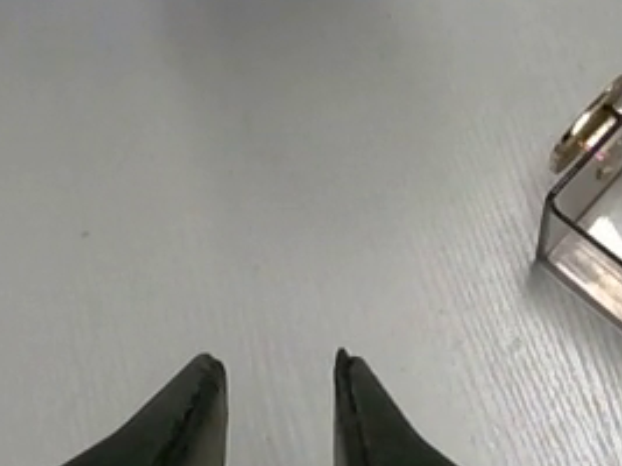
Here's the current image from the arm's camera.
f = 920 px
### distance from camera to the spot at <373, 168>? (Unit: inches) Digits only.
14.0

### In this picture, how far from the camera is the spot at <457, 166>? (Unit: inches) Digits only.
13.8

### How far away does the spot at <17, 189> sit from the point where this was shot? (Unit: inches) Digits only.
14.9

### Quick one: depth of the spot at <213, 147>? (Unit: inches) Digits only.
14.5

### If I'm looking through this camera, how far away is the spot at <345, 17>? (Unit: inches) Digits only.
14.9

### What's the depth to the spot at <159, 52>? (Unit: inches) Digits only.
15.3

